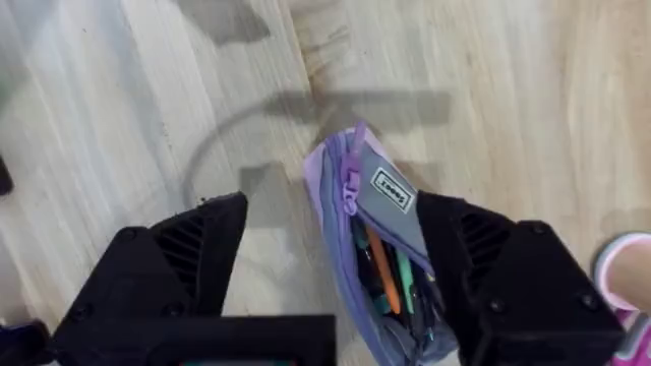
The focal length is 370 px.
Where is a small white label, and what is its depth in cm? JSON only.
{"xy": [385, 183], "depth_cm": 30.1}
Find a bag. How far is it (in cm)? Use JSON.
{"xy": [362, 194], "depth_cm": 28.1}
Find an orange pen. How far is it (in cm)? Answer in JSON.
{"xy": [390, 295], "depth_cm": 33.7}
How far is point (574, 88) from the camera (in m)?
0.346
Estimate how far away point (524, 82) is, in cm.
34.4
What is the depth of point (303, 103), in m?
0.340
